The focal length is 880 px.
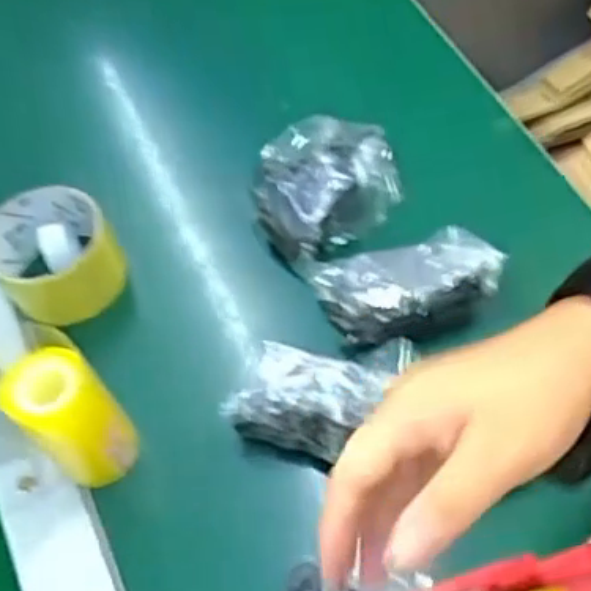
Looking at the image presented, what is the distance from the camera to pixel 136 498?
2.072ft

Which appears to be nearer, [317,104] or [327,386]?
[327,386]

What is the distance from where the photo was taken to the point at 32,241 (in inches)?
26.21

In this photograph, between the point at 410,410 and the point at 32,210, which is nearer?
the point at 410,410

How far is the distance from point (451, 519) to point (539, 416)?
0.050m

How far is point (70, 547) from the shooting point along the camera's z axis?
21.99 inches

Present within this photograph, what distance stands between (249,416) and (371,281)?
121mm

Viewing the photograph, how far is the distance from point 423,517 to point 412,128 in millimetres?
585

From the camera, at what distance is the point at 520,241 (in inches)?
34.17

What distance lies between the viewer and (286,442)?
0.554 m

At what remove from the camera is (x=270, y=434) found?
1.818 ft

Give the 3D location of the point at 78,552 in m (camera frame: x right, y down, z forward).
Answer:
(-0.129, 0.156, 0.556)

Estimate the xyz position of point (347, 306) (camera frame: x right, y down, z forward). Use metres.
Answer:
(0.035, 0.007, 0.568)

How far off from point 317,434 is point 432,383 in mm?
237

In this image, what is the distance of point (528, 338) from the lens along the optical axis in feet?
1.068

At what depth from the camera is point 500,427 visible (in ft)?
1.033

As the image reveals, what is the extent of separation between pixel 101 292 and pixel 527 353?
370mm

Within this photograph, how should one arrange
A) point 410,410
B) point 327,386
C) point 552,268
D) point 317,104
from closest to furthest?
point 410,410 → point 327,386 → point 552,268 → point 317,104

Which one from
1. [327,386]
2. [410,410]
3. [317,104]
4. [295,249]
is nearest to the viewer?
[410,410]

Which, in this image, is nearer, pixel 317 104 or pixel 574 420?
pixel 574 420

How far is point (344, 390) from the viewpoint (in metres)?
0.541

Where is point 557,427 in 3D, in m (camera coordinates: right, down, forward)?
(0.097, 0.049, 0.316)

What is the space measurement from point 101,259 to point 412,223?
1.154 feet
